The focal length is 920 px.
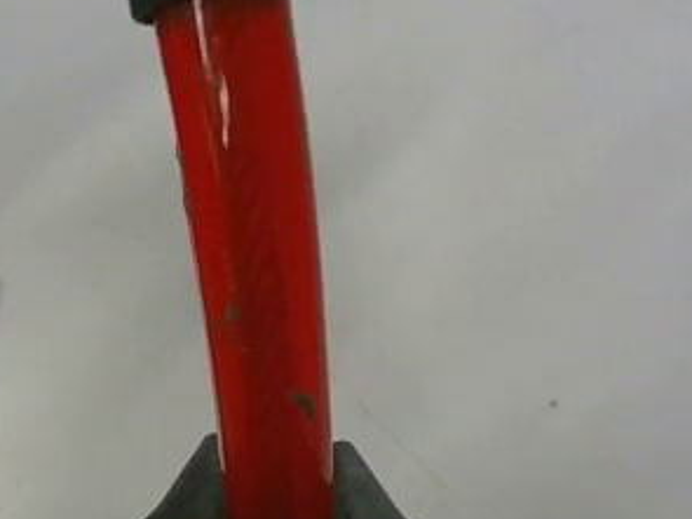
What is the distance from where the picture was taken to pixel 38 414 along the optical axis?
1.203 ft

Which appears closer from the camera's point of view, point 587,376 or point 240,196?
point 240,196

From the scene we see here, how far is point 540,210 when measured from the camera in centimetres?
40.7

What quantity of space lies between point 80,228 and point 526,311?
7.76 inches

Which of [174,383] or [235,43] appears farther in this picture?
[174,383]

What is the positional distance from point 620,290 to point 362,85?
0.151m

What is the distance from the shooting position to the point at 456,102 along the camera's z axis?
0.435 meters

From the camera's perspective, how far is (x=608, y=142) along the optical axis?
0.423 metres

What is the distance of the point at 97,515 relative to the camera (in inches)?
13.64

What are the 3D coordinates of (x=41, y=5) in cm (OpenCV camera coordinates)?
(-15.5, -12.8, 47.0)

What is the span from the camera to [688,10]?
1.500ft

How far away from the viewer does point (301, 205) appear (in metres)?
0.091

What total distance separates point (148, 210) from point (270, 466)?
0.327m

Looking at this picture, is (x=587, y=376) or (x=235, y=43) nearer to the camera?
(x=235, y=43)

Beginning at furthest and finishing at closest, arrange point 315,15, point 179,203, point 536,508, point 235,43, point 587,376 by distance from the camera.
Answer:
1. point 315,15
2. point 179,203
3. point 587,376
4. point 536,508
5. point 235,43

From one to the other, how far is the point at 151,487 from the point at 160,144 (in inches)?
6.37

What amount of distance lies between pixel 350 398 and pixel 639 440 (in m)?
0.113

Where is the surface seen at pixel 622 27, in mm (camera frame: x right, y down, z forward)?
(130, -108, 453)

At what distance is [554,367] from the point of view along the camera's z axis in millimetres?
372

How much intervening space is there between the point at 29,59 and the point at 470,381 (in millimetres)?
266

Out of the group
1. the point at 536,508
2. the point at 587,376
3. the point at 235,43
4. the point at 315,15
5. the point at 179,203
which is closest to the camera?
the point at 235,43

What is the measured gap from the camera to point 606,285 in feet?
1.277

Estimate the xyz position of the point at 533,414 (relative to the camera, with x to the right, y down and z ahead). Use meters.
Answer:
(0.074, 0.061, 0.363)
